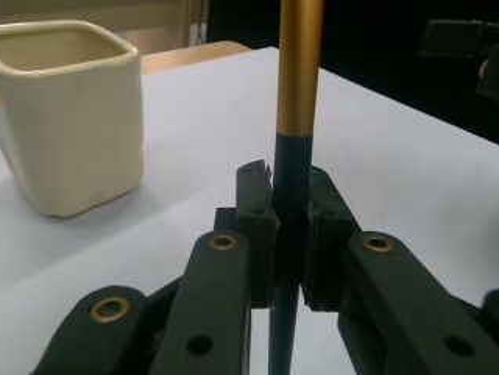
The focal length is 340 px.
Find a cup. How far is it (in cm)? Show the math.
Pixel: (84, 164)
Edges: (43, 22), (99, 204)
Size in the image = √((99 − 43)² + (204 − 22)²) = 190 px
True size ≈ 12.8 cm
Depth = focal length × true size ÷ size in the image = 340 × 12.8 ÷ 190 = 22.9 cm
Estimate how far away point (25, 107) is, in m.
0.177
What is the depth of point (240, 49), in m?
0.626
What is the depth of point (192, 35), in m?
1.866
